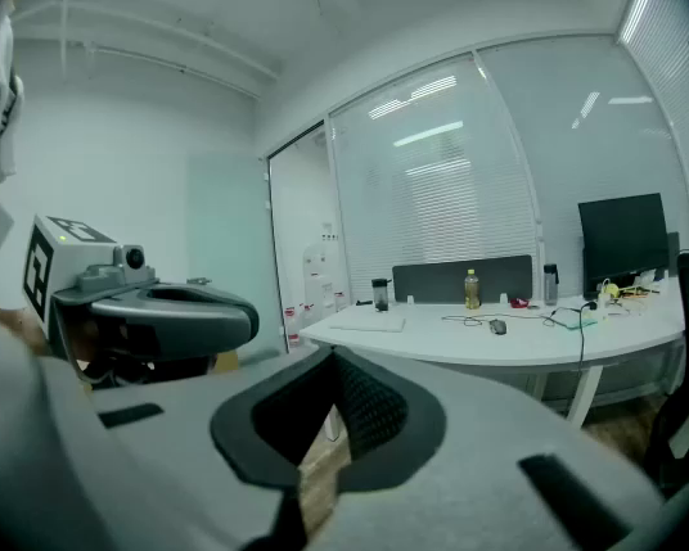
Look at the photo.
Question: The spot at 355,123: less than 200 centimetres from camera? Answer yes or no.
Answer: yes

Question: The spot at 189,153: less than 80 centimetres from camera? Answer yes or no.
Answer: no

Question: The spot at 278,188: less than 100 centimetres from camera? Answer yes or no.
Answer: no

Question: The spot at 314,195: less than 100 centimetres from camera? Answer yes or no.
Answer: no

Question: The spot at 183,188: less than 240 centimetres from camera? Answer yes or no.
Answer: yes

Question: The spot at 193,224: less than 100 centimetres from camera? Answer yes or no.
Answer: no

